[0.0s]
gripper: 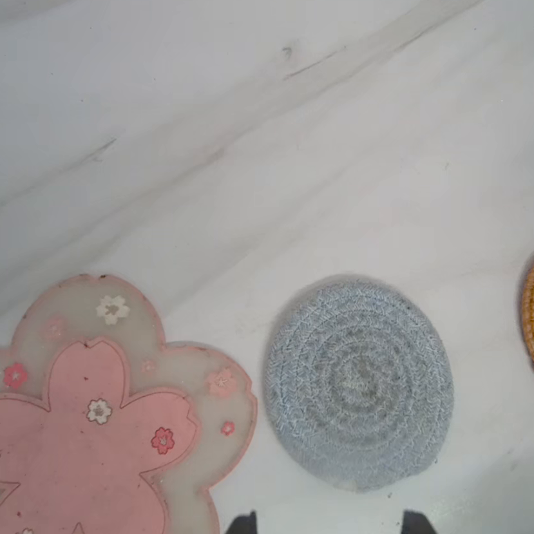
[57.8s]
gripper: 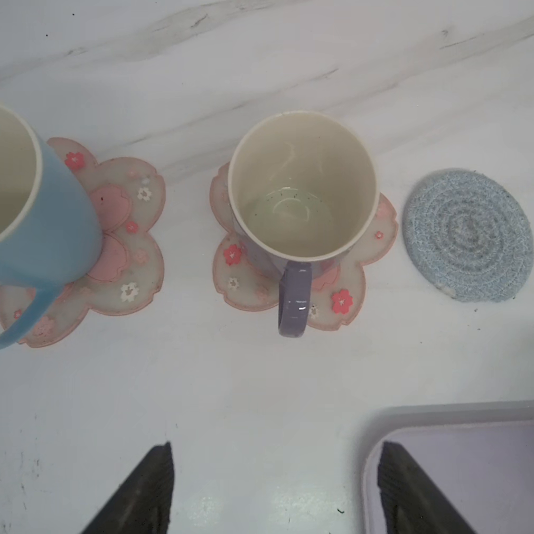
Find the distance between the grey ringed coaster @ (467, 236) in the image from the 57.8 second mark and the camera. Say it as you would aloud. eleven inches
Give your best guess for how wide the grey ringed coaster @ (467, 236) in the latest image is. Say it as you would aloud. four inches
